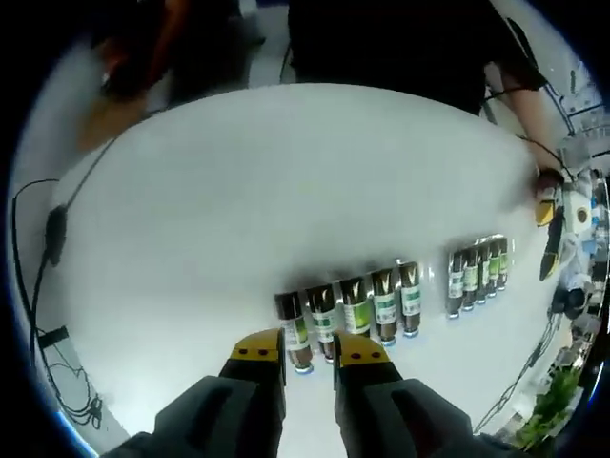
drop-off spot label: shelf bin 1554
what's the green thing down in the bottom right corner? it looks like a leafy green plant.
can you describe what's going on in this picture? a wide fisheye view looks across a white table, with a gripper with yellow tips reaching in from the bottom. two clear packs of small dark vials with green and white labels are lying on the table. people in dark clothes are at the far side, and there are cables on the left and clutter on the right.
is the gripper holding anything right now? no, it looks empty
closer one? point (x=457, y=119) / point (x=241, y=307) point (x=241, y=307)
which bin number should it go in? bin 1554
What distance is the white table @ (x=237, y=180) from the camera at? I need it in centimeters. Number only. 14.8
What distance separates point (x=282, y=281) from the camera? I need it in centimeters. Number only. 15.2
